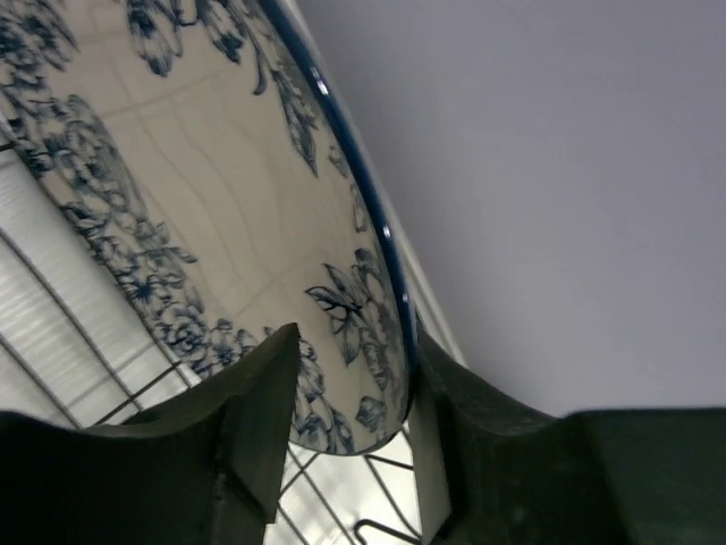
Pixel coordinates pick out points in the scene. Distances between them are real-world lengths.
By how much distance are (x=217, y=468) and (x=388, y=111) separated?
33.9cm

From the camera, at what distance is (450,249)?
411 mm

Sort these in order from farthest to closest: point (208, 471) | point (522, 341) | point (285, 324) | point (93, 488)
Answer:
point (522, 341) > point (285, 324) > point (208, 471) > point (93, 488)

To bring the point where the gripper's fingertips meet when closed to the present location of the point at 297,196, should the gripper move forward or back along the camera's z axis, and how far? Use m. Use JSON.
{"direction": "back", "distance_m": 0.035}

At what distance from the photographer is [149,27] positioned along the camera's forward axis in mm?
111

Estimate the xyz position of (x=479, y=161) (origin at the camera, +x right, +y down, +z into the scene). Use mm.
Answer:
(87, -87, 341)

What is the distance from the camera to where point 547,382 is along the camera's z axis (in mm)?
443

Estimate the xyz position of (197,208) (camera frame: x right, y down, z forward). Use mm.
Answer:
(-57, -23, 152)

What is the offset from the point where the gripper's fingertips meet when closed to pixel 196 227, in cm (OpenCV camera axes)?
(-5.5, -3.6, 1.2)

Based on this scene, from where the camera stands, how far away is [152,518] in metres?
0.054

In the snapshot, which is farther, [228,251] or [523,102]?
[523,102]

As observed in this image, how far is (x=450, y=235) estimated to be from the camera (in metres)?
0.402

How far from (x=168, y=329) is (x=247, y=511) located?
168 millimetres

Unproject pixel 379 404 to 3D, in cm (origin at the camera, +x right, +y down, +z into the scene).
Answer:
(0.4, 3.8, 13.3)

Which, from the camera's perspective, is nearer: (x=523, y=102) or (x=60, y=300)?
(x=60, y=300)

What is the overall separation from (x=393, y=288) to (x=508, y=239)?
29.2 cm

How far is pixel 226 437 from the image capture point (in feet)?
0.233

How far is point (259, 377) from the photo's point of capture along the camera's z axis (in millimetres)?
95

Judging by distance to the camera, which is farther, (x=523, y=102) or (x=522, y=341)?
(x=522, y=341)

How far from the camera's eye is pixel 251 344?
0.610 ft

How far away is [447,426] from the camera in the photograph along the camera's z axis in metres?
0.070

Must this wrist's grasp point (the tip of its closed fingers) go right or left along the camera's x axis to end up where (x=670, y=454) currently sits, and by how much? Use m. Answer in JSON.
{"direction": "right", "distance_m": 0.027}

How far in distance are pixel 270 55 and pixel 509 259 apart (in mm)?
324

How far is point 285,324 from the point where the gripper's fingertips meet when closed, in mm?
23

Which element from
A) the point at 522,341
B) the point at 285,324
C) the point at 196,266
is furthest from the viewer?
the point at 522,341

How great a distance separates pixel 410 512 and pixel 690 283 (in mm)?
291

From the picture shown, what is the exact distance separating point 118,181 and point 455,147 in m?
0.247
